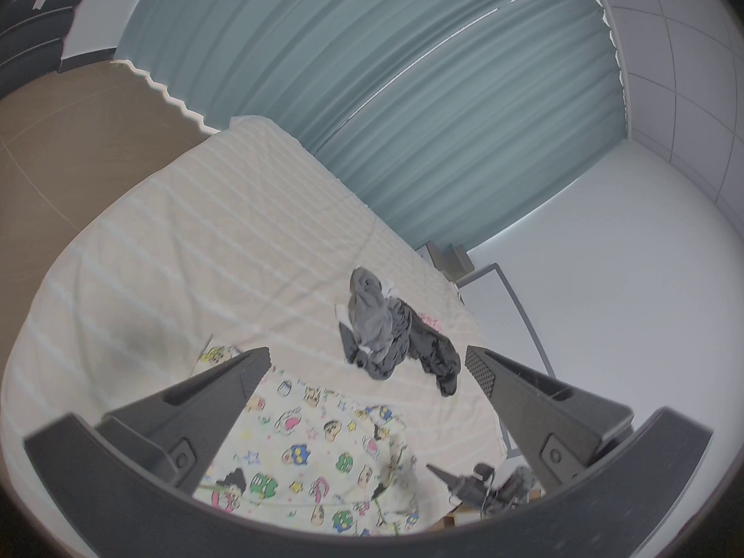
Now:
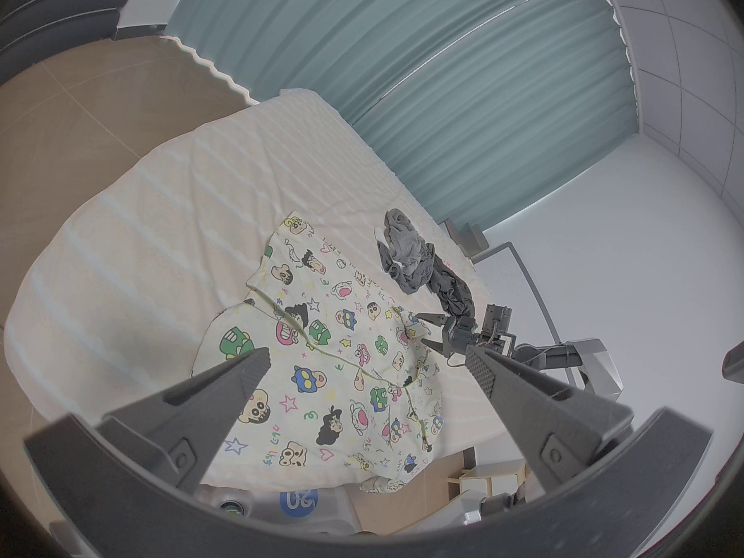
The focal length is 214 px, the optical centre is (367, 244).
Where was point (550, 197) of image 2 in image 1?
[537, 213]
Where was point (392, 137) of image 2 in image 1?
[363, 162]
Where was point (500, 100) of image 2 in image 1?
[483, 114]
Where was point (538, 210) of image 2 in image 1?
[525, 227]
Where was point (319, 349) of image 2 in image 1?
[266, 503]
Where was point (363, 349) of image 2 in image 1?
[319, 483]
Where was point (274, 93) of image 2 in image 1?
[226, 121]
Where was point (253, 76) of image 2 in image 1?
[206, 100]
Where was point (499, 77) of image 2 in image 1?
[482, 89]
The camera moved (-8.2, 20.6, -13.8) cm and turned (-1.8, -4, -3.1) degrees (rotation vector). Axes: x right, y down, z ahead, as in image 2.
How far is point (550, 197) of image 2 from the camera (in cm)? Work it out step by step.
Match in image 1: (537, 213)
Lens distortion: too large to triangulate
Estimated depth ≈ 169.4 cm
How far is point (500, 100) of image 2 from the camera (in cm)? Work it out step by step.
Match in image 1: (483, 114)
Lens distortion: too large to triangulate
Estimated depth ≈ 121.8 cm
